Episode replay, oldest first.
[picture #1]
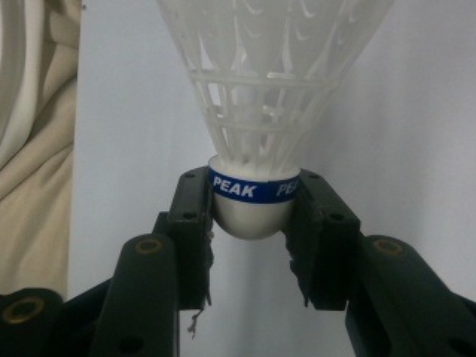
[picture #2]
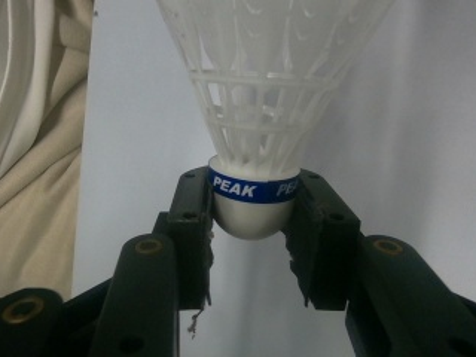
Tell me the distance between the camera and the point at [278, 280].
174 mm
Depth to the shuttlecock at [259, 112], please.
61 mm
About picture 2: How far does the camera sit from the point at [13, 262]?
206 mm
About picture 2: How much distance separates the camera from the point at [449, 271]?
182 mm
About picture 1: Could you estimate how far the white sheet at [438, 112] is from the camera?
178 mm
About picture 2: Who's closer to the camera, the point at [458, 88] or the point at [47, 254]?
The point at [458, 88]
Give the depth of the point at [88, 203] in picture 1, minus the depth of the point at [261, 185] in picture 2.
95 mm
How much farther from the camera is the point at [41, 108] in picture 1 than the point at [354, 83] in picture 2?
36 mm
